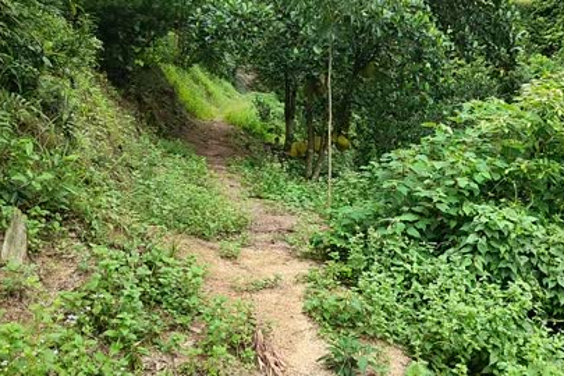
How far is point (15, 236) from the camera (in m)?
3.498
